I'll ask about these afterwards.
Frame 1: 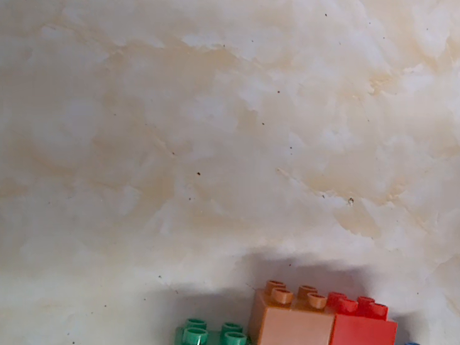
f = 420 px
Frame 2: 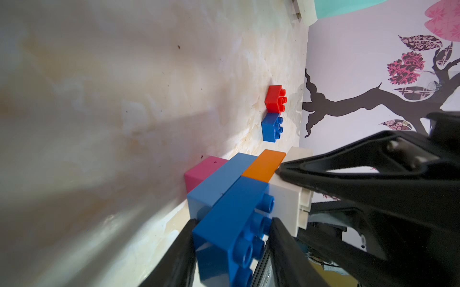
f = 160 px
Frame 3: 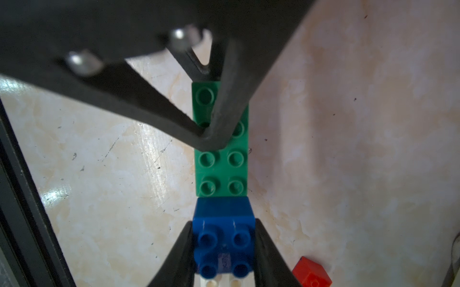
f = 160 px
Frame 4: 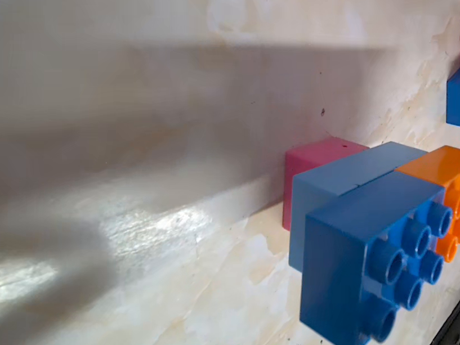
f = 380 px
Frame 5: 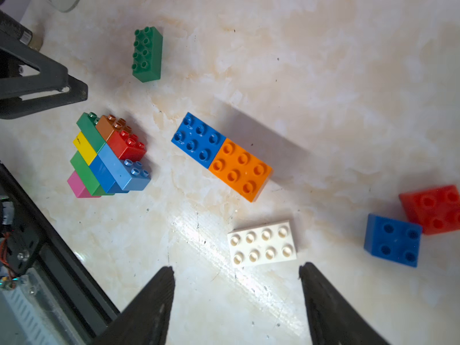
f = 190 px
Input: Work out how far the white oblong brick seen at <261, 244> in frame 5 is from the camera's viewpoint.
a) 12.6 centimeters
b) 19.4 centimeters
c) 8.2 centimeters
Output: b)
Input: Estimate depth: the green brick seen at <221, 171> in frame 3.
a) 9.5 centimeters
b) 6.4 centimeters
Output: a)
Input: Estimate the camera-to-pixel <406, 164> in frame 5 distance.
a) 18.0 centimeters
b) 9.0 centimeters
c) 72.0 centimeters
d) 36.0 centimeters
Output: a)
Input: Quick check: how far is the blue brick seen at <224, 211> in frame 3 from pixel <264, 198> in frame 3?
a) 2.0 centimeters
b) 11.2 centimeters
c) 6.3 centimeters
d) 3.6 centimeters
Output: b)
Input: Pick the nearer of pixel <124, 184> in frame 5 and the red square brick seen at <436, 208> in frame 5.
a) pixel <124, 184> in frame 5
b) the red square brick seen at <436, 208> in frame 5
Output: b)
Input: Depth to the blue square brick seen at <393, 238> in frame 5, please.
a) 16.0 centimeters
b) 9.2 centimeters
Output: a)
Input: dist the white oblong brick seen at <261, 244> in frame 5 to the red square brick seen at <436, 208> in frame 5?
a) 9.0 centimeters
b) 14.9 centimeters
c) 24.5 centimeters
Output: b)
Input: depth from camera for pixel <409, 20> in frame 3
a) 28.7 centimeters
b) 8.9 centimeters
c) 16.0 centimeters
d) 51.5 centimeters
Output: c)
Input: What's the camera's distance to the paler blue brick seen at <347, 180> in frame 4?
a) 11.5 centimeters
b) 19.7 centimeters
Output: a)
